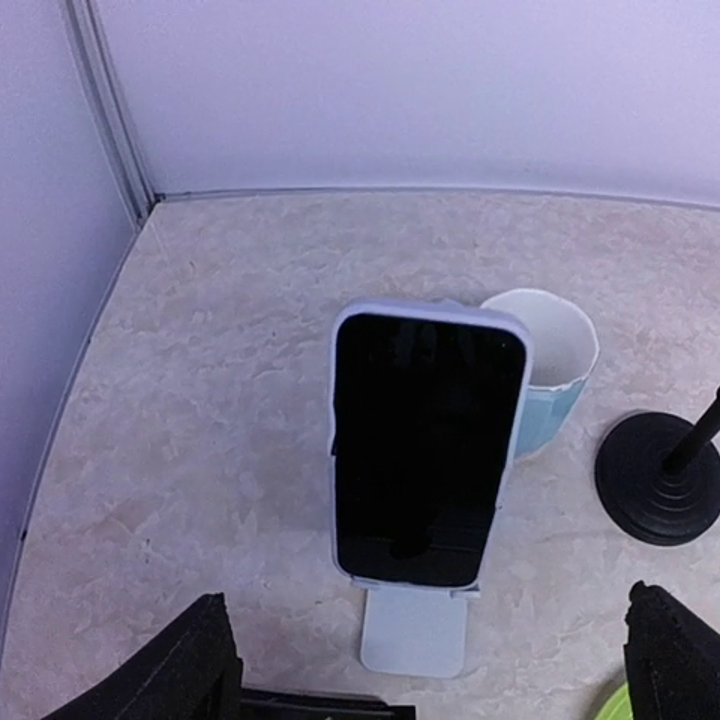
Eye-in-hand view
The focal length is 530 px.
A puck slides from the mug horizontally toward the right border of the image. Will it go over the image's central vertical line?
no
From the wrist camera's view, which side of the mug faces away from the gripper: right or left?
right
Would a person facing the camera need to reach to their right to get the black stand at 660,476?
no
